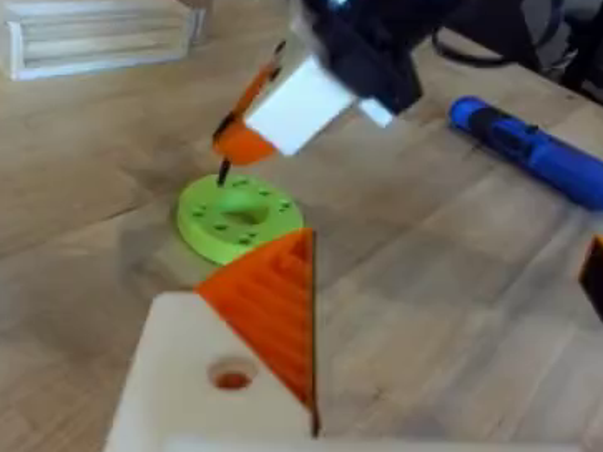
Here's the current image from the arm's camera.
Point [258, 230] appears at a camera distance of 0.419 m.
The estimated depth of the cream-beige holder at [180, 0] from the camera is 0.648 m.
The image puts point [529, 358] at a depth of 0.421 m.
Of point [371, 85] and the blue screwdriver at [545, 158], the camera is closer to point [371, 85].
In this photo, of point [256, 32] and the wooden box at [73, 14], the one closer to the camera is the wooden box at [73, 14].
